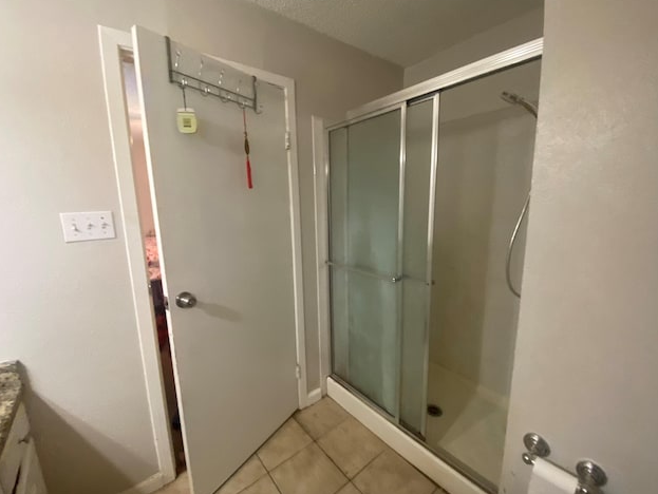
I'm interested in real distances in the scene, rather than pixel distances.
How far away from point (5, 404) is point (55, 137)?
915mm

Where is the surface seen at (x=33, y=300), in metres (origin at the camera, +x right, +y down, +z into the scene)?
(-1.12, 0.20, 1.03)

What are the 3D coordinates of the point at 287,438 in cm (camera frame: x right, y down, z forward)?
(-25, 115, 164)

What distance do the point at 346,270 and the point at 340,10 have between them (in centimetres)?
144

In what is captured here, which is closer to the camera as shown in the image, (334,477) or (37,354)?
(37,354)

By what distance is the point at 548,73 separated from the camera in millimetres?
587

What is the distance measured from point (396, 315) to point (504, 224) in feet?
2.99

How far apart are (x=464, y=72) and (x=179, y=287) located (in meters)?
1.44

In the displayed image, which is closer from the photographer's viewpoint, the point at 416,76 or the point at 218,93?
the point at 218,93

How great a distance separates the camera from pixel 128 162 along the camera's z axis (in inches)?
43.9

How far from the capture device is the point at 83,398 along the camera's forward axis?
45.4 inches

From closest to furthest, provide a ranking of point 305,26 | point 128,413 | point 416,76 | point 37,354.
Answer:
point 37,354, point 128,413, point 305,26, point 416,76

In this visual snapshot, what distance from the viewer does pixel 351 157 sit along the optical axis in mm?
1650

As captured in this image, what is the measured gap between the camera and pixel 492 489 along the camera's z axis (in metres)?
1.19

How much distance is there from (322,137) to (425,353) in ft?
4.51

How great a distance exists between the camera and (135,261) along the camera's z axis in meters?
1.18

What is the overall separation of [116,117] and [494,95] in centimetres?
197

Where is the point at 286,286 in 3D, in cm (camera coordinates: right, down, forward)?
(-25, 24, 163)

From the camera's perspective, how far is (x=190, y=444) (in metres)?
1.23

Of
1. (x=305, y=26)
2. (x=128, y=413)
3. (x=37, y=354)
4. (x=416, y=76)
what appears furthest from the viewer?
(x=416, y=76)

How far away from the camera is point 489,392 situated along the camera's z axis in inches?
75.5

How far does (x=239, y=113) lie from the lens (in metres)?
1.28

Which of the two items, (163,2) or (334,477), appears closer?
(163,2)
